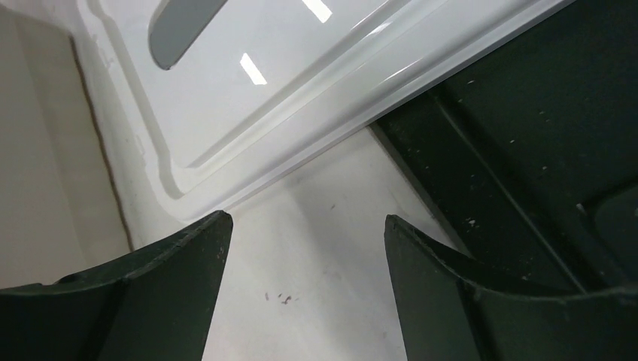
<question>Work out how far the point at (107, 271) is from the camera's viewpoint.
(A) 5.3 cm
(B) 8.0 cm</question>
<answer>(B) 8.0 cm</answer>
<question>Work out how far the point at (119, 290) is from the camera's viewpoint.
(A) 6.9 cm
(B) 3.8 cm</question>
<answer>(A) 6.9 cm</answer>
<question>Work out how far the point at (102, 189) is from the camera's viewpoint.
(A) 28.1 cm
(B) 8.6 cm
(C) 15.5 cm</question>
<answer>(A) 28.1 cm</answer>
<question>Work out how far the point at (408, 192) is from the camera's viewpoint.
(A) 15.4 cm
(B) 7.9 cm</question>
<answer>(A) 15.4 cm</answer>
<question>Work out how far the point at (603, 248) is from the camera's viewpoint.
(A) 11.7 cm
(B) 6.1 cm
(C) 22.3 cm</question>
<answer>(A) 11.7 cm</answer>
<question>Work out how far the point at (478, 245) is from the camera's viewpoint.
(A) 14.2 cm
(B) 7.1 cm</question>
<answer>(A) 14.2 cm</answer>
